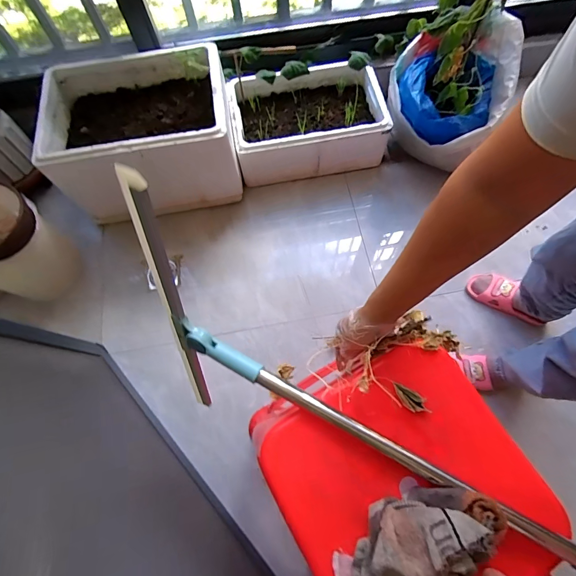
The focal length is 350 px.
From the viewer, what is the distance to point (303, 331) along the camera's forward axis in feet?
3.300

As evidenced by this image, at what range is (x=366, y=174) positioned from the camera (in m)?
1.169

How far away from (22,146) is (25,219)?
385mm

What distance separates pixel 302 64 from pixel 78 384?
1124 mm

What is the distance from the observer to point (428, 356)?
1.571 ft

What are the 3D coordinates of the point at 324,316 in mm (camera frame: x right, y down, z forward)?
(105, 80, 1011)

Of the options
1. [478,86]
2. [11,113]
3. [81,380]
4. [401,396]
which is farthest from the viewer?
[11,113]

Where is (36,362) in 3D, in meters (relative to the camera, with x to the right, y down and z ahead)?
(-0.441, 0.129, 0.626)

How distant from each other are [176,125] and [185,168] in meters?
0.136

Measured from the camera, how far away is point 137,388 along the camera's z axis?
3.187 feet

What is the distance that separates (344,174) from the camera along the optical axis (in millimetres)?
1169

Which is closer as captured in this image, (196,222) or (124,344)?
(124,344)

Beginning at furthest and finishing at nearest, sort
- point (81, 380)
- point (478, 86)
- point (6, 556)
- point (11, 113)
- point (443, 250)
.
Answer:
1. point (11, 113)
2. point (478, 86)
3. point (81, 380)
4. point (6, 556)
5. point (443, 250)

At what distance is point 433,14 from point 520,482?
128.9 centimetres

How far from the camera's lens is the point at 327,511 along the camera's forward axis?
0.425 metres

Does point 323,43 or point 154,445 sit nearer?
point 154,445

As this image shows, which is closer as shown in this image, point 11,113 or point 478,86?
point 478,86

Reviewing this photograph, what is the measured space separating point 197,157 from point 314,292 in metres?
0.503

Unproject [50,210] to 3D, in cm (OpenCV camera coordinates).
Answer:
(-76.7, -25.3, 114.5)

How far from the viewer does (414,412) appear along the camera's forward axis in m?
0.450

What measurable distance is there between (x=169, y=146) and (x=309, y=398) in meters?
0.713

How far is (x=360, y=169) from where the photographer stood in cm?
117.1

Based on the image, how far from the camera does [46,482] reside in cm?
72.9
